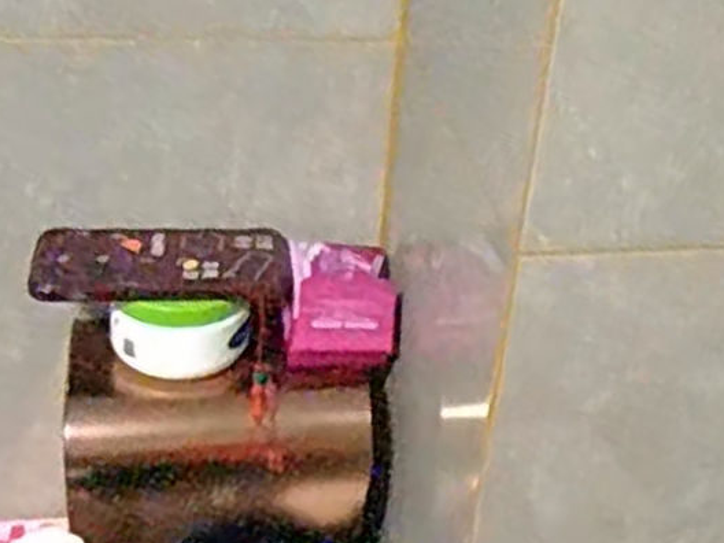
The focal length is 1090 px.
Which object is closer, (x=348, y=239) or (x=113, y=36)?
(x=113, y=36)

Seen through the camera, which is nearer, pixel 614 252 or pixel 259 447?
pixel 614 252

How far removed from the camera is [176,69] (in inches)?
27.62

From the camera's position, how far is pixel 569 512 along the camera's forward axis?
1.904 ft

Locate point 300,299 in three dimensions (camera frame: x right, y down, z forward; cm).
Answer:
(-4.0, 1.8, 71.0)

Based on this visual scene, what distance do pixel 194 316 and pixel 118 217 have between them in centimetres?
9.1

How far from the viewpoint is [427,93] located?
28.47 inches

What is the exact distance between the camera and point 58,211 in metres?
0.731

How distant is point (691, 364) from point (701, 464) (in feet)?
0.241

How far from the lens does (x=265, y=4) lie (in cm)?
69.3

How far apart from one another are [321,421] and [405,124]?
0.680 feet

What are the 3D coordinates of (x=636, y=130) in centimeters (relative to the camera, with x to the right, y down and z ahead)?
(11.9, -6.1, 46.9)

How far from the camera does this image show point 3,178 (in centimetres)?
71.8

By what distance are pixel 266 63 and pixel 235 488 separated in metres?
0.282

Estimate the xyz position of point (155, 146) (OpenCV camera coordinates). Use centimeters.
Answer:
(-13.7, -8.3, 72.6)

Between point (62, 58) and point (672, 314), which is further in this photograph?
point (62, 58)

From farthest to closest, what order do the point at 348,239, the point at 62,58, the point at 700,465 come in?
the point at 348,239 > the point at 62,58 > the point at 700,465

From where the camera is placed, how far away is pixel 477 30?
695 millimetres

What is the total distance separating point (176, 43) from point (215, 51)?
0.084 feet

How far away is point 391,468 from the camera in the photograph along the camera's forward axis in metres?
0.793

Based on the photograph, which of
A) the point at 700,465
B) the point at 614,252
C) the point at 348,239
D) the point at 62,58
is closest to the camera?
the point at 614,252

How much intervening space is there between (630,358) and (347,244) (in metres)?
0.280

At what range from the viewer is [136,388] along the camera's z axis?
0.744m
